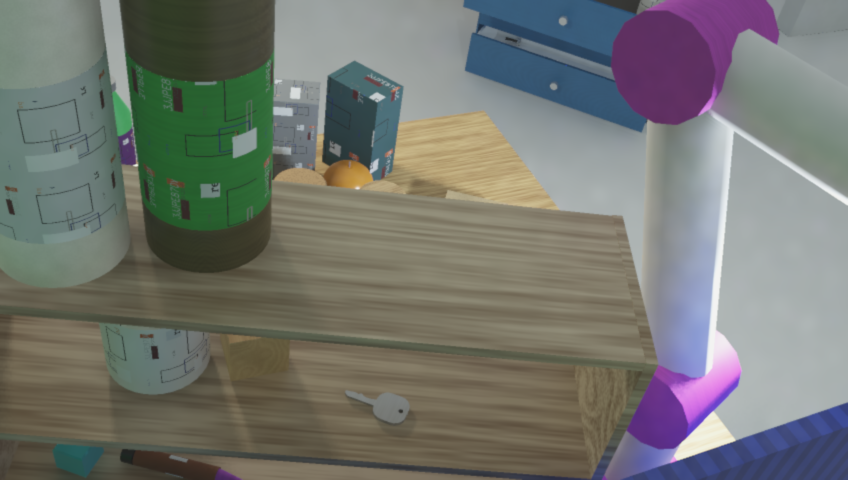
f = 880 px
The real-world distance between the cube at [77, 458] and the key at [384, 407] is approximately 28.7 centimeters.
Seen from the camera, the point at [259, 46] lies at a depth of 50.8 centimeters.
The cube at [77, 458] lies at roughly 77.6 centimeters from the camera.
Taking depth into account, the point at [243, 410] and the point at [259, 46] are 31.6 centimeters apart.
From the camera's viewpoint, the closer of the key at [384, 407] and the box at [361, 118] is the key.
